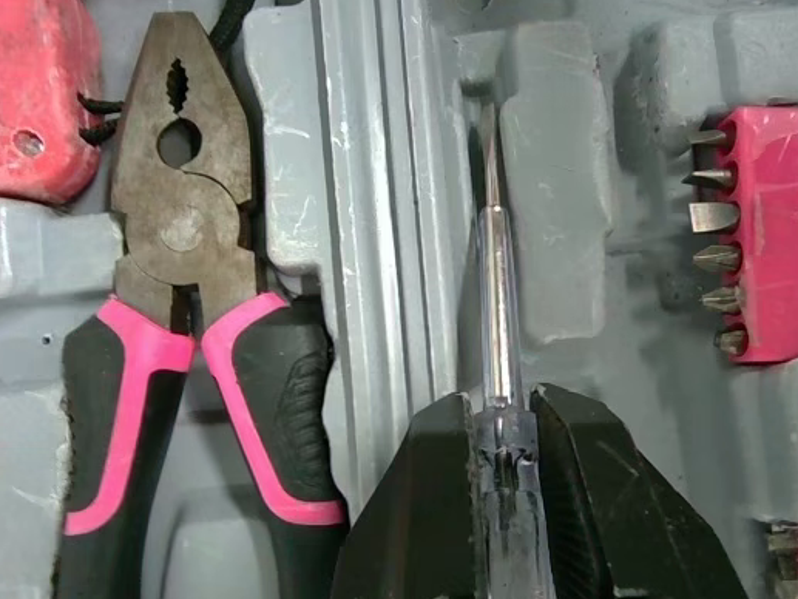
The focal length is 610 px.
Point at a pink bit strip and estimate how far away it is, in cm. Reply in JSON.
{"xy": [155, 349], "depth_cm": 10.9}
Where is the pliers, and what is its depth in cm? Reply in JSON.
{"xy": [264, 341], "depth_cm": 10.9}
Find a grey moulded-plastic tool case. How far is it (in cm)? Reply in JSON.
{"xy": [360, 74], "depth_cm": 11.4}
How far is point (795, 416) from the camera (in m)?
0.11
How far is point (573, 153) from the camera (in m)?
0.12
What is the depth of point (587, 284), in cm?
11.3
